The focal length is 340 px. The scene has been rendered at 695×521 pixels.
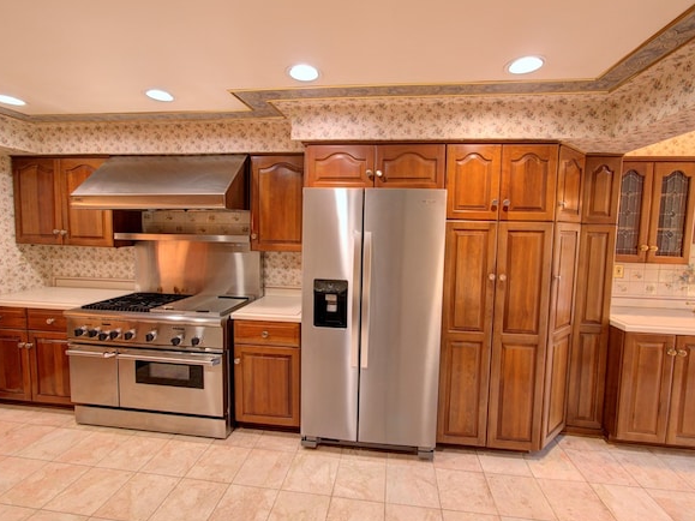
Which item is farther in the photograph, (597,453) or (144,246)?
(144,246)

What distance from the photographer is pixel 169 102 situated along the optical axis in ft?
7.66

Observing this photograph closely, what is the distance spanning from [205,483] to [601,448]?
9.03 feet

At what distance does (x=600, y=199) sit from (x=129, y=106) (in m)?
3.43

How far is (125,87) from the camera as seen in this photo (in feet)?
6.86

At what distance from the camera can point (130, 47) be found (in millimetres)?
1626

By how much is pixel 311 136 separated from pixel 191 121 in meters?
1.14

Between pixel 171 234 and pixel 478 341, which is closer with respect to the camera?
pixel 478 341

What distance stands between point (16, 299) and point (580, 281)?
4.46m

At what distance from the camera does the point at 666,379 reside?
2375mm

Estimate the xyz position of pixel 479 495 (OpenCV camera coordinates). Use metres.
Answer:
(0.79, 1.39, 2.05)

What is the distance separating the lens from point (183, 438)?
2552 millimetres

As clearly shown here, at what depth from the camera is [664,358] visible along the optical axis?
2370mm

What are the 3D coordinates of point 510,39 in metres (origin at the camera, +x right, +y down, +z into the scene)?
(0.70, -0.95, 1.47)

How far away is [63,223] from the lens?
3.04 meters

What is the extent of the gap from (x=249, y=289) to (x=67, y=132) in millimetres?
2018

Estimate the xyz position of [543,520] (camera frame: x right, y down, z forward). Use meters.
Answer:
(1.06, 1.41, 1.87)

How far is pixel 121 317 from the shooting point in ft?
8.30

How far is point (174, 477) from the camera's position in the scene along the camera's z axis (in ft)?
7.09

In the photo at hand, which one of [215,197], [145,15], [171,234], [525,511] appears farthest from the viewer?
[171,234]

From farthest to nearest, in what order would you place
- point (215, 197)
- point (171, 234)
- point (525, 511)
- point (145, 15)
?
point (171, 234) → point (215, 197) → point (525, 511) → point (145, 15)

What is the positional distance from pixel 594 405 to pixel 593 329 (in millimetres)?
586
